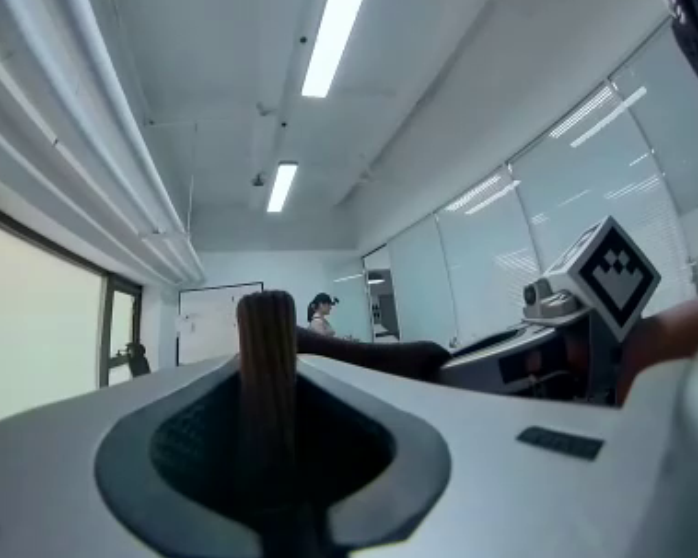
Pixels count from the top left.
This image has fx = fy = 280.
<question>Which is further into the scene, point x=293, y=137 or point x=104, y=175?</question>
<answer>Point x=293, y=137 is more distant.</answer>
<question>which one is more distant point x=63, y=146 or point x=286, y=223</question>
<answer>Point x=286, y=223 sits farther back.</answer>
<question>Is point x=367, y=105 nearer the camera than point x=104, y=146, or is it the reverse?</question>
<answer>Point x=104, y=146, it seems.</answer>
<question>Find the distance between point x=216, y=196 and the camera.</question>
<answer>Approximately 380cm.</answer>
